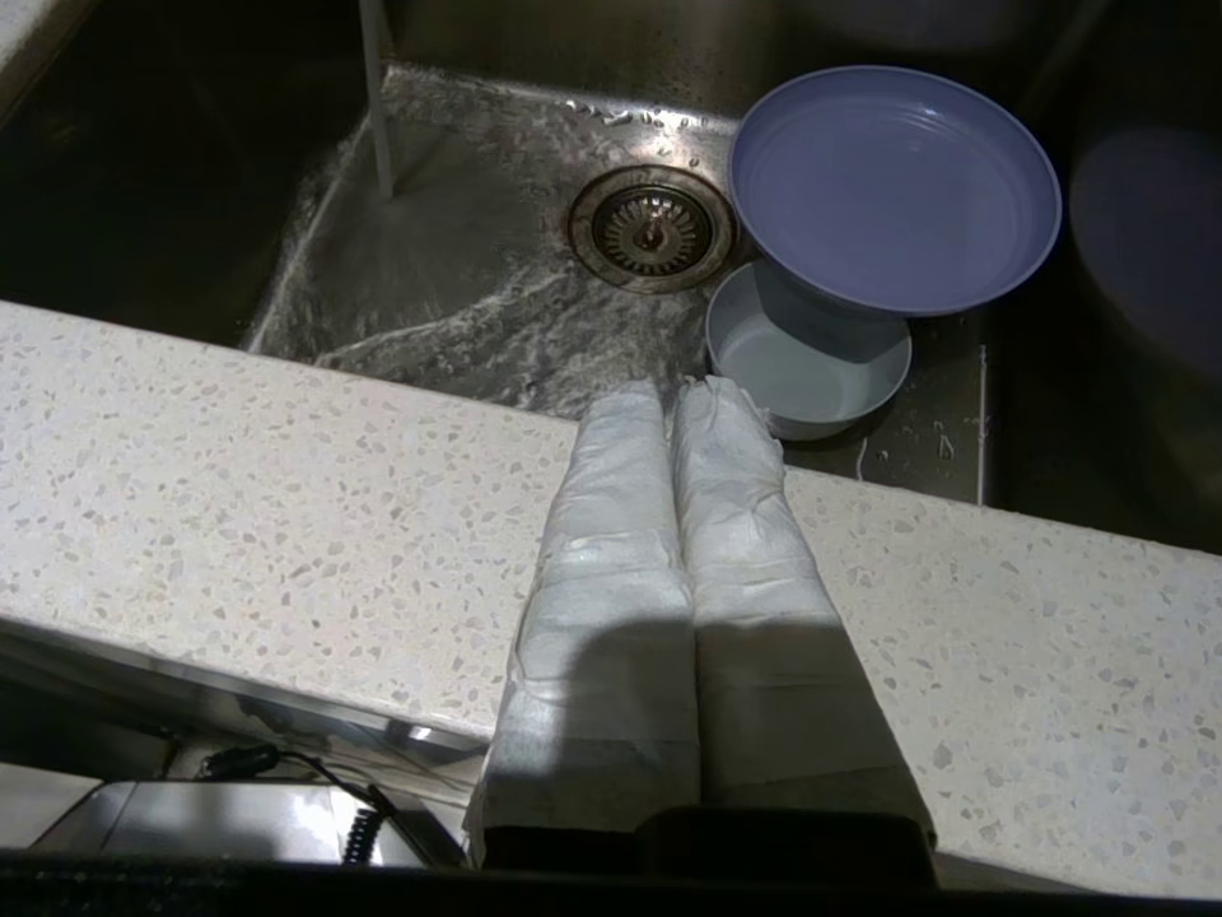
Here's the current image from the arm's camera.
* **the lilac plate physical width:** 191 mm
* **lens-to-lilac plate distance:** 502 mm
